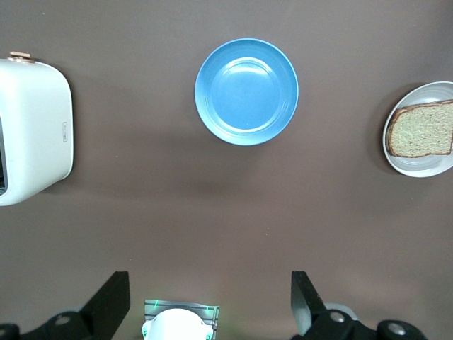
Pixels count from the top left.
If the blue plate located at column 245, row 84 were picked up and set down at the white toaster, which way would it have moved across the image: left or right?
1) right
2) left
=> 2
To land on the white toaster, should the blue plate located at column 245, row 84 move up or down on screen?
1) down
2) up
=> 1
